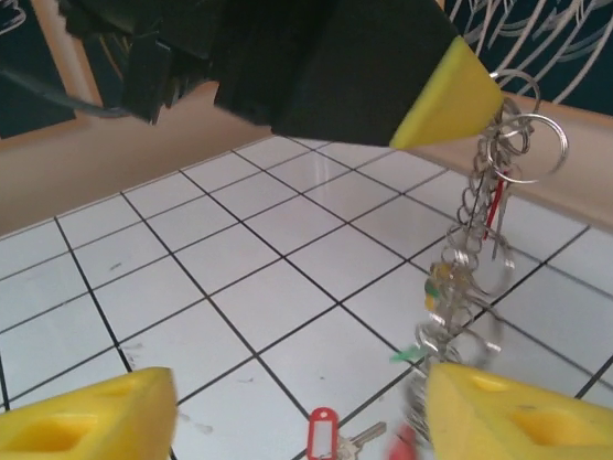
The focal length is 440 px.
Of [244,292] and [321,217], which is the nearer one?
[244,292]

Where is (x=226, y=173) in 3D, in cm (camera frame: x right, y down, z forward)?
(-12.8, -9.0, 69.5)

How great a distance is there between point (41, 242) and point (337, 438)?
0.477m

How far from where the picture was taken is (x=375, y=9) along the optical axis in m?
0.108

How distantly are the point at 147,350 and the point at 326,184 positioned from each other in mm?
344

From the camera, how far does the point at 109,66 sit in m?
0.641

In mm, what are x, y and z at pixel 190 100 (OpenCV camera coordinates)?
(-198, -219, 732)

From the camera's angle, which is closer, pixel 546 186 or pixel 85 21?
pixel 85 21

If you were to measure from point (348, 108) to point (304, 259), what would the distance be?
0.388m

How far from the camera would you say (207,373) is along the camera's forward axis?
38.6 centimetres

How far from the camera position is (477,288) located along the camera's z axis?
1.349ft

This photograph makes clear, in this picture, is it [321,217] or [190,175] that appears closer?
[321,217]

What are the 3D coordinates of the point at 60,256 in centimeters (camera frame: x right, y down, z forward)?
(-31.6, 3.4, 54.6)

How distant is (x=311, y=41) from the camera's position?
11.3 centimetres

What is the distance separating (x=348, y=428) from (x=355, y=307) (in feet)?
0.422

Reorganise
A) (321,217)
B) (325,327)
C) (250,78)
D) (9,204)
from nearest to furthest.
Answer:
1. (250,78)
2. (325,327)
3. (321,217)
4. (9,204)

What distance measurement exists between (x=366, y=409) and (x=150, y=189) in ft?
1.588

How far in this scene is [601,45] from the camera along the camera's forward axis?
1.551 ft

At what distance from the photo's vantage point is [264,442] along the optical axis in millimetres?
330

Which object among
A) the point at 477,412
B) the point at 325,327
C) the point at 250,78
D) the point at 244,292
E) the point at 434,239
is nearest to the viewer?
the point at 477,412

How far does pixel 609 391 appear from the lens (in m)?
0.347

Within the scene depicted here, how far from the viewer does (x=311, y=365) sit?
0.385 m

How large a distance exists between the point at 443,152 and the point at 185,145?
43.6 centimetres
